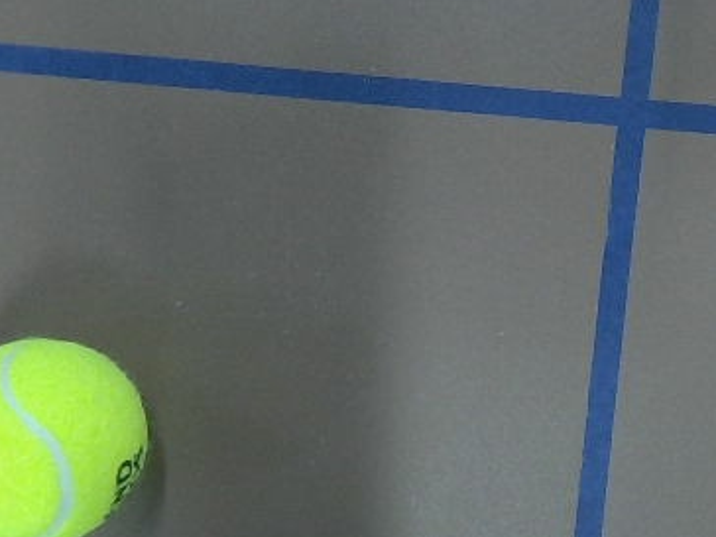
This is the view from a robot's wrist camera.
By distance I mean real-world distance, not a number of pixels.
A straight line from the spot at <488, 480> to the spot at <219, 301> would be 11.9 centimetres long.
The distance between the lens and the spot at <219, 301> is 34.1 centimetres.
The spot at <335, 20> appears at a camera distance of 32.7 centimetres.
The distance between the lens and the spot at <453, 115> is 32.5 centimetres.
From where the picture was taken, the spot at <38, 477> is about 28.7 centimetres away.
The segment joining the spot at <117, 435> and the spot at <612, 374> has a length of 17.2 centimetres.
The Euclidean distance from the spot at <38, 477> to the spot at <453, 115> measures 18.0 centimetres.
